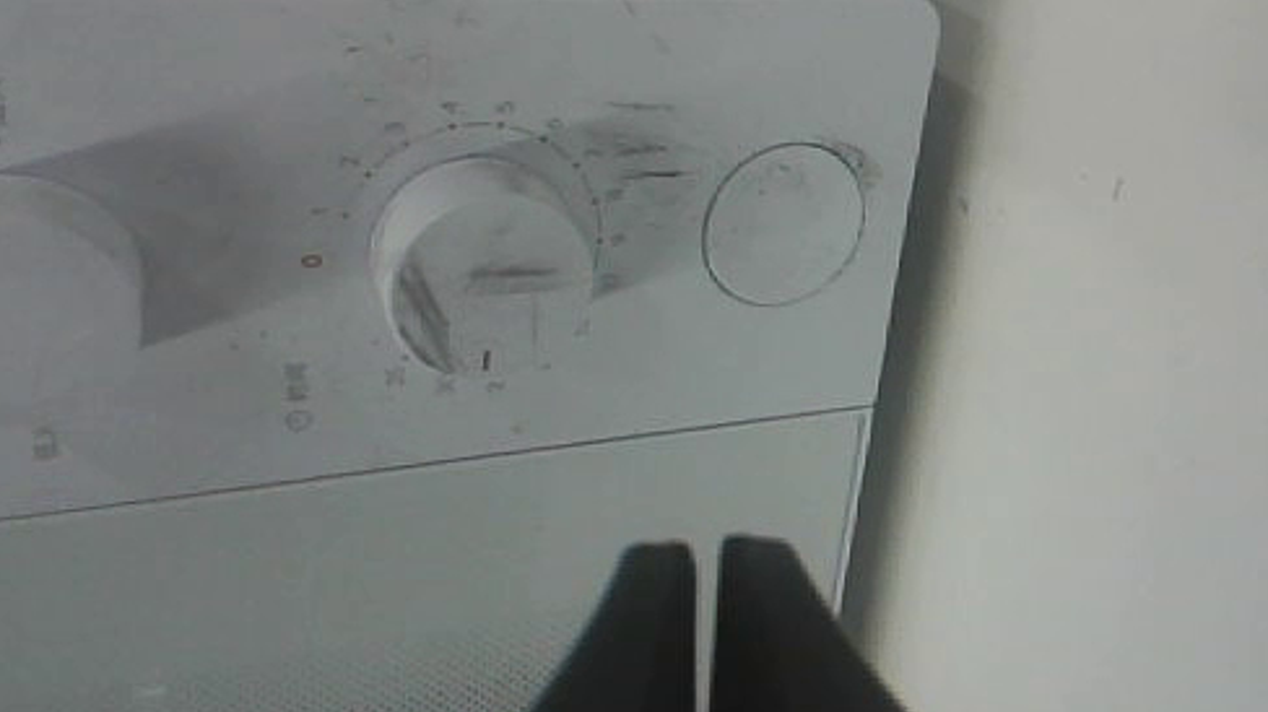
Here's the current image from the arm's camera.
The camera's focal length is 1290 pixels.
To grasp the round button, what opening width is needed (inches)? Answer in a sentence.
A gripper closing on the round button needs an opening of about 1.4 inches.

